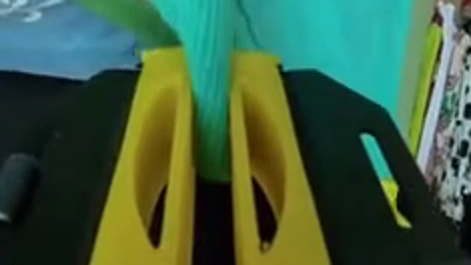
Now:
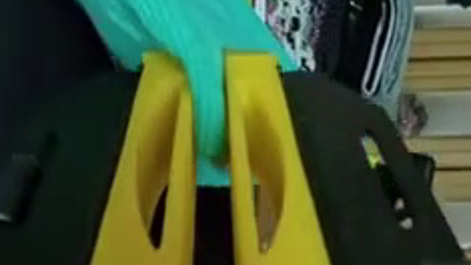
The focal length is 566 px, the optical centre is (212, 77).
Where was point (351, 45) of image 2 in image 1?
out of view
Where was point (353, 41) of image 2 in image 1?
out of view
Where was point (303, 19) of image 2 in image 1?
out of view
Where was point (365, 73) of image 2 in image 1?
out of view
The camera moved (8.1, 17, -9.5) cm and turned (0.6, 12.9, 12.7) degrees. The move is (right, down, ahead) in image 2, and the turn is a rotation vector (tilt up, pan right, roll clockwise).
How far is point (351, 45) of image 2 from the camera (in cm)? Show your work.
Same point in image 1: out of view, so can't triangulate
Depth ≈ 148.9 cm
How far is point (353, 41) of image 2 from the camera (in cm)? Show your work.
Same point in image 1: out of view, so can't triangulate
Depth ≈ 149.3 cm
